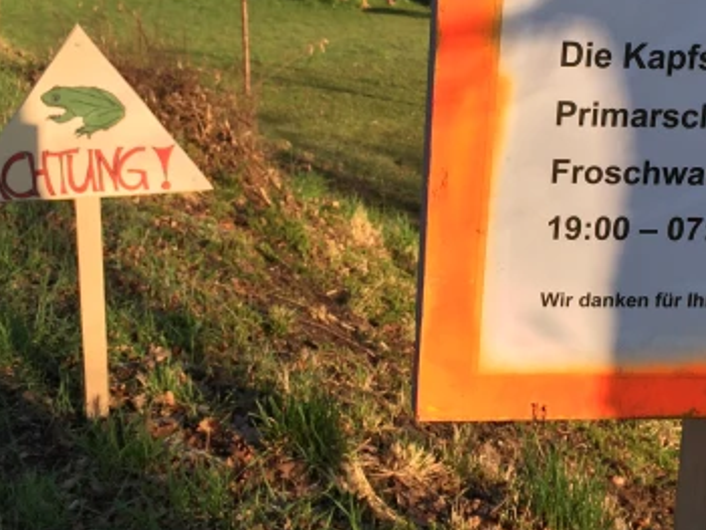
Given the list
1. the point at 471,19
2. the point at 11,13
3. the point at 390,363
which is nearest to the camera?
the point at 471,19

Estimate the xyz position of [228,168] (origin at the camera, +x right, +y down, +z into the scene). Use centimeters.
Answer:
(-83, -65, 835)

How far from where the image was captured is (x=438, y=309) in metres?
2.04

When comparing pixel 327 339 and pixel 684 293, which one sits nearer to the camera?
pixel 684 293

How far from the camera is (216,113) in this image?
8702 millimetres

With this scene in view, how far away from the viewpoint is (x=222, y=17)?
3828 centimetres

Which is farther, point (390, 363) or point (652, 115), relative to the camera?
point (390, 363)

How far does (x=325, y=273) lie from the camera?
6.99 meters

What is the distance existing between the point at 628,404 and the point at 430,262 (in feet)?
1.38

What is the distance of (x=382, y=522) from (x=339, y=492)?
18 cm

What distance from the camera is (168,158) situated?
4381mm

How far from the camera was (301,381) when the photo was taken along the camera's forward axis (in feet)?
15.7

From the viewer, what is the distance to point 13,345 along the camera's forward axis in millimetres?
4975

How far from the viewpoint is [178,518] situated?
384cm

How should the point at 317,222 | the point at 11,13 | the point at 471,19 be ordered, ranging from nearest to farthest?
the point at 471,19, the point at 317,222, the point at 11,13

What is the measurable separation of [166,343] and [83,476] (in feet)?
3.64

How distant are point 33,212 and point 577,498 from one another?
3.50 meters

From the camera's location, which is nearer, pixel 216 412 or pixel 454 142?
pixel 454 142

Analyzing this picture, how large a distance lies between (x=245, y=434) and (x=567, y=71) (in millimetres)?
2784

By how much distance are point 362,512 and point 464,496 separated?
1.83 ft

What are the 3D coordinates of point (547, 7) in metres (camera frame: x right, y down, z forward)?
(0.30, -0.40, 1.90)

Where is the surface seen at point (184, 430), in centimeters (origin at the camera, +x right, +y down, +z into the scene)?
(-59, 58, 445)

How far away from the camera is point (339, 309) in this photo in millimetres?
6396
